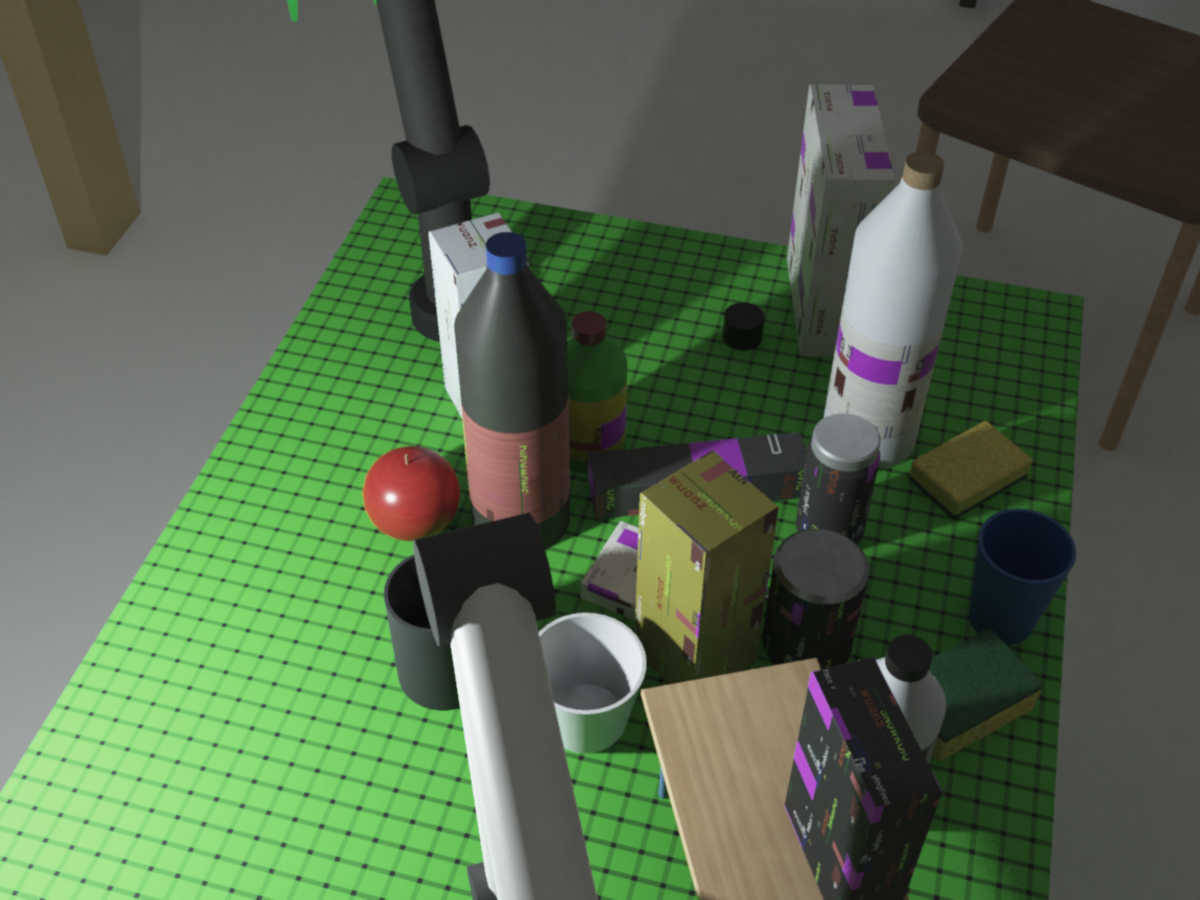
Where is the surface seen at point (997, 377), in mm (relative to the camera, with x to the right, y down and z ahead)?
(391, -71, 1400)

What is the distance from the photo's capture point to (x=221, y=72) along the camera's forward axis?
9.399 feet

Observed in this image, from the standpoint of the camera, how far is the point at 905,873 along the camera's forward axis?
0.862 m

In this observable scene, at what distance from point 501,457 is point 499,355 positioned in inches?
4.40

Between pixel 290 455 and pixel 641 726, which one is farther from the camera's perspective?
pixel 290 455

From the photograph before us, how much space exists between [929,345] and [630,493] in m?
0.287

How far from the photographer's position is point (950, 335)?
4.728 feet

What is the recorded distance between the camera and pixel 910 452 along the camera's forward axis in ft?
4.356

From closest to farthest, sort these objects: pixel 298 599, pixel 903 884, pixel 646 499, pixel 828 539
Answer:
pixel 903 884
pixel 646 499
pixel 828 539
pixel 298 599

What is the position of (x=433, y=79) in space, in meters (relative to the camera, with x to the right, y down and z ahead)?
(-0.148, -0.329, 1.262)

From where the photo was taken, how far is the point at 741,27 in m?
2.989

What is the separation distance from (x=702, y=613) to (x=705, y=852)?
0.597 ft

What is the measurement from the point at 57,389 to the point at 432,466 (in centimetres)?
125.9

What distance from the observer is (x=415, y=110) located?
1.272 m

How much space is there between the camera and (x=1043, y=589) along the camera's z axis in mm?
1111

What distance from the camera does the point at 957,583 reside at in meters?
1.227

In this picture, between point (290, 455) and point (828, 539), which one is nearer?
point (828, 539)
